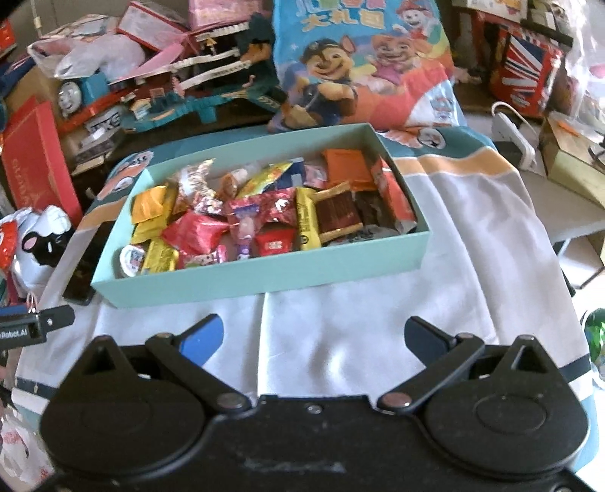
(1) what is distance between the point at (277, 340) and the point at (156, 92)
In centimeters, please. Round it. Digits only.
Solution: 70
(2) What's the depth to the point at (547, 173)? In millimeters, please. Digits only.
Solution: 422
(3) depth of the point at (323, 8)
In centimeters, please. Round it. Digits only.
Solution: 47
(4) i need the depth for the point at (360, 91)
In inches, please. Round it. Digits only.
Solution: 17
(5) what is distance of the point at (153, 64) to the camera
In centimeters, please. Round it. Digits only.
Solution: 52
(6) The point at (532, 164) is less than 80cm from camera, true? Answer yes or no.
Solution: Yes
